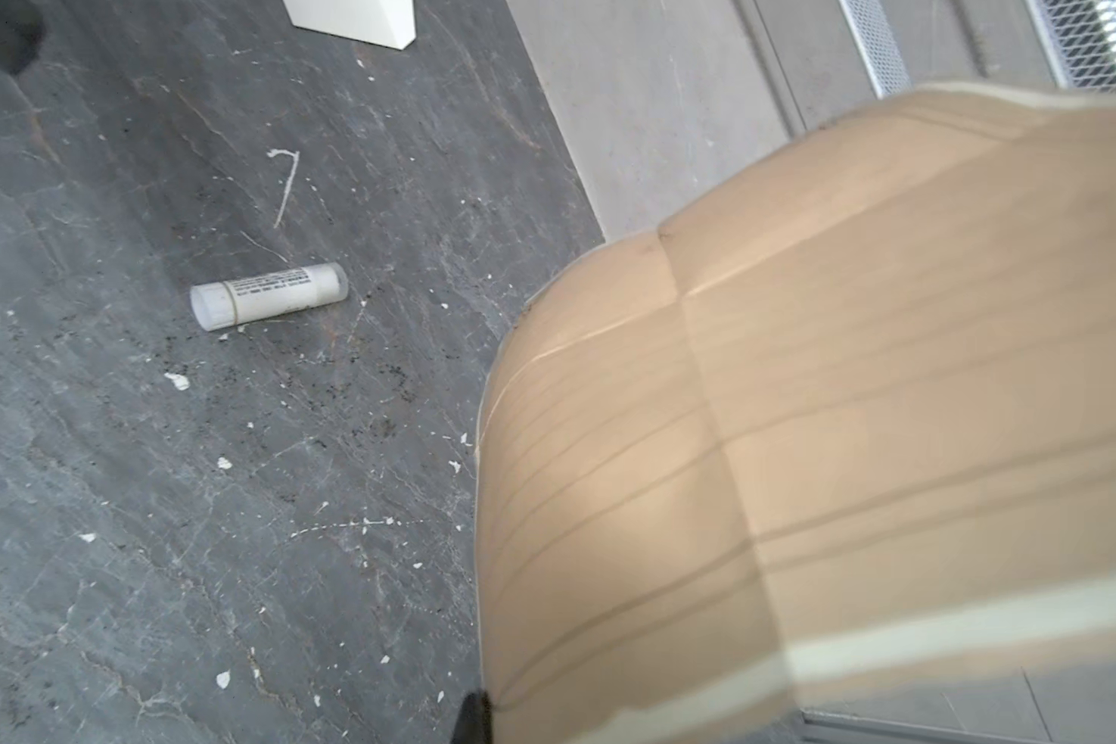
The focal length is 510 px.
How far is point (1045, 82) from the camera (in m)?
0.398
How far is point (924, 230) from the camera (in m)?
0.072
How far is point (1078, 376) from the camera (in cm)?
5.4
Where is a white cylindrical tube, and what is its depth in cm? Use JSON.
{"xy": [232, 302], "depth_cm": 30.8}
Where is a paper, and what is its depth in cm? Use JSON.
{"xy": [868, 424], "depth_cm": 6.3}
